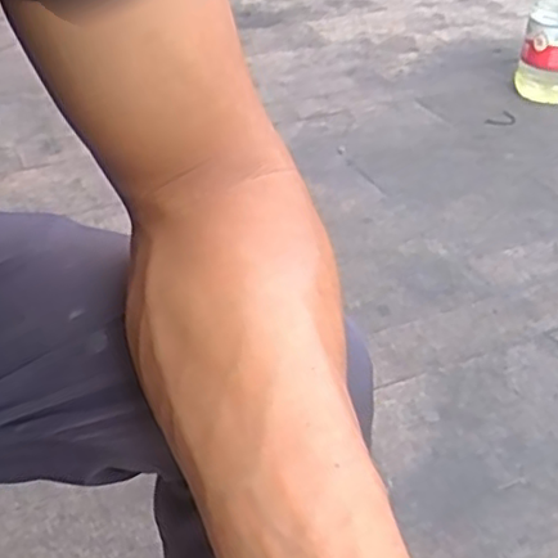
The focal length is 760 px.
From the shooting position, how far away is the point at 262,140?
323 mm

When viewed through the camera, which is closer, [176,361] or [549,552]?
[176,361]

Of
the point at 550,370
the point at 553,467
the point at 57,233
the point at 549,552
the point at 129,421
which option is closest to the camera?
the point at 129,421

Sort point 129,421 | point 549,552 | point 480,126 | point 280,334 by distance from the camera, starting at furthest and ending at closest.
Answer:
point 480,126
point 549,552
point 129,421
point 280,334

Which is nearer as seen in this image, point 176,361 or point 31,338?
point 176,361

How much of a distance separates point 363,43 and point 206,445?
1790 millimetres

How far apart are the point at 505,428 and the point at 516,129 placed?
2.805 feet

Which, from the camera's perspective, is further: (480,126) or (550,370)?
(480,126)

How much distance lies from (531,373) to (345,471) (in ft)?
2.776

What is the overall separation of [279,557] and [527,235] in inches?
45.11

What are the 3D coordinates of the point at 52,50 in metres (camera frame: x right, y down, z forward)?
(-0.082, -0.082, 0.278)

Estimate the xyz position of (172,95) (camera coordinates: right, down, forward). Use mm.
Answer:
(-40, -68, 288)

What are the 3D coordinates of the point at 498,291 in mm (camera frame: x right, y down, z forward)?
(339, 20, 1177)

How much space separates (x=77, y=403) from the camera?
1.247 ft

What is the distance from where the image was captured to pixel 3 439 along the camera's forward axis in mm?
402

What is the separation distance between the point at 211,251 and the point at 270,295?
3.1cm

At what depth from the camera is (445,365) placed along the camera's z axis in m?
1.053

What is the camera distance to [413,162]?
1.492 meters

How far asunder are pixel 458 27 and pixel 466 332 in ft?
3.852

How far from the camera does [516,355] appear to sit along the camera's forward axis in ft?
3.475

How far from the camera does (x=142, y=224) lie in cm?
33.0

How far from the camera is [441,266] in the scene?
122.2 centimetres

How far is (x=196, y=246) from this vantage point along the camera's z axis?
0.305 meters
